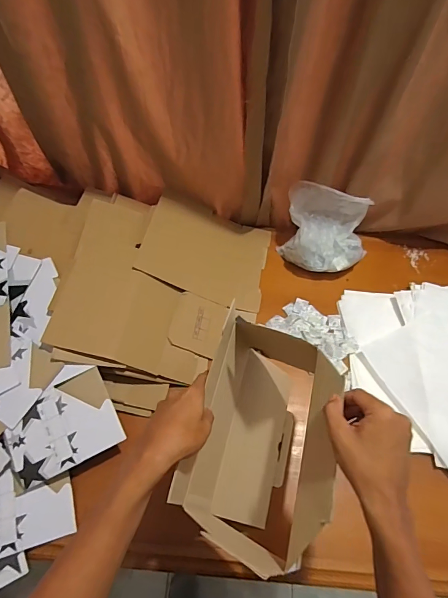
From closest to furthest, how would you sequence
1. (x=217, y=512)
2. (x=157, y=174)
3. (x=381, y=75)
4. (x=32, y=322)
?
(x=217, y=512) → (x=381, y=75) → (x=32, y=322) → (x=157, y=174)

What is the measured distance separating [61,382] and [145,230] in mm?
392

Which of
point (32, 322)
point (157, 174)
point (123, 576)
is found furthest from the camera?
point (123, 576)

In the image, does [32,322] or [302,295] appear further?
[302,295]

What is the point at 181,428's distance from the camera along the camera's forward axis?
1.393 ft

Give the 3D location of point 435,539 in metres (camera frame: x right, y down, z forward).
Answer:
(0.377, 0.429, 0.661)

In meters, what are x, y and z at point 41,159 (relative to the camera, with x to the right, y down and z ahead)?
(-0.517, -0.394, 1.049)

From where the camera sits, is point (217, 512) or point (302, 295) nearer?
point (217, 512)

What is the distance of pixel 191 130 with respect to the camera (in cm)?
77.2

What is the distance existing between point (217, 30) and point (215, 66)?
0.056 meters

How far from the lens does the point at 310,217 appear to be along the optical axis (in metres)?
0.921

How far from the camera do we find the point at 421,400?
743 millimetres

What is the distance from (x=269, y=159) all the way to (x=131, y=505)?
2.218 ft

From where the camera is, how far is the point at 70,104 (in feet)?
2.604

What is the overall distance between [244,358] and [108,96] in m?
0.566

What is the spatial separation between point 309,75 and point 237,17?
0.573 feet

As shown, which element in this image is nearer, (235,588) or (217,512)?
(217,512)

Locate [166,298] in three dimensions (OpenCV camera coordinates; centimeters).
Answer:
(-12.9, -0.1, 82.3)

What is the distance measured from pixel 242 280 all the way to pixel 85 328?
1.290 ft

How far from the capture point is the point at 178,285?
0.856 m

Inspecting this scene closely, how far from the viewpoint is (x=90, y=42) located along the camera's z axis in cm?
62.1

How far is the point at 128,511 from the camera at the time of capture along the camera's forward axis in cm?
37.5

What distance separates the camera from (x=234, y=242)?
996 mm
